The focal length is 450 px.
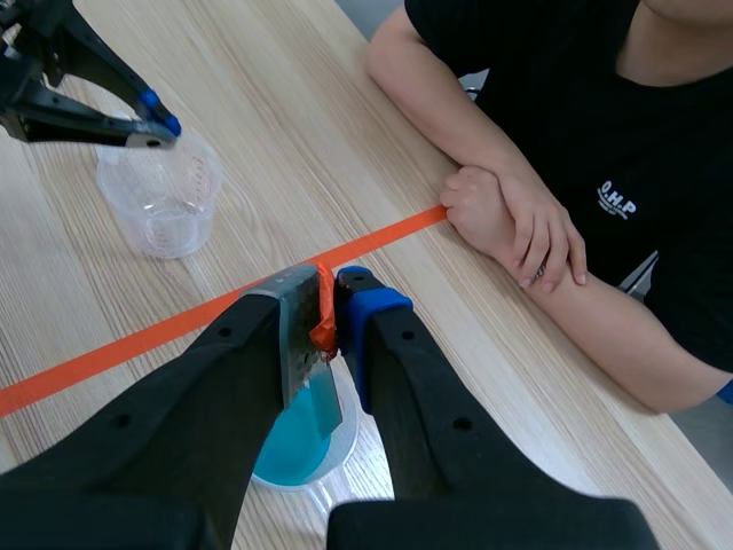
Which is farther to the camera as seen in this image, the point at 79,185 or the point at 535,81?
the point at 535,81

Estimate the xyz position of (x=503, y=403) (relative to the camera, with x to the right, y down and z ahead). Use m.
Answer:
(0.135, 0.136, 0.462)

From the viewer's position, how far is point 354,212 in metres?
0.518

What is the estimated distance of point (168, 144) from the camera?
0.278m

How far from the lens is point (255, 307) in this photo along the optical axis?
98 mm

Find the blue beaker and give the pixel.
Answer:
[300, 448]

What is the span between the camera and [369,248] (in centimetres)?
50.1

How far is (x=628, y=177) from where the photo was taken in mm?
517

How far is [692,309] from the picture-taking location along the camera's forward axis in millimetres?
470

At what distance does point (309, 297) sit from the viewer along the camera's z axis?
119 mm

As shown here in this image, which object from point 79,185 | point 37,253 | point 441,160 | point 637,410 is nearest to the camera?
point 37,253

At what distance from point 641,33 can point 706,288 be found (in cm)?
26.9

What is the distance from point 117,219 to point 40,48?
0.679 feet

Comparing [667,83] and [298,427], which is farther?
[667,83]

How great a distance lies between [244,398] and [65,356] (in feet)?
1.135

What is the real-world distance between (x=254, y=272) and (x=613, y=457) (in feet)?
1.392

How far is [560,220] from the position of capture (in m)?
0.507

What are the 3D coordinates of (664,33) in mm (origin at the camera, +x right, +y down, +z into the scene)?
(285, -234, 432)
